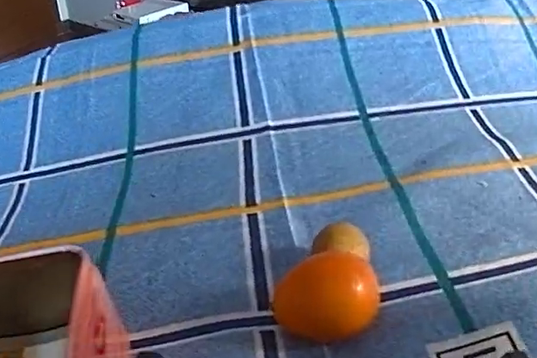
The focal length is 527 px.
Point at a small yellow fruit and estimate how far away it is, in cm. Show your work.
Location: (341, 241)
Endpoints: (315, 236), (369, 243)
Span in pixels = sqrt((369 - 315)^2 + (243 - 236)^2) = 54 px
True span ≈ 2.3 cm
Depth = focal length * true span / span in pixels = 527 * 2.3 / 54 = 22.4 cm
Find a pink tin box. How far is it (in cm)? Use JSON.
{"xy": [101, 323], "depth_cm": 17.3}
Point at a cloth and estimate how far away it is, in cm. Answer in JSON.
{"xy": [432, 115], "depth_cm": 34.7}
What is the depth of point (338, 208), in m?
0.272
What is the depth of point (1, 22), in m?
3.395
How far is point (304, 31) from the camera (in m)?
0.376
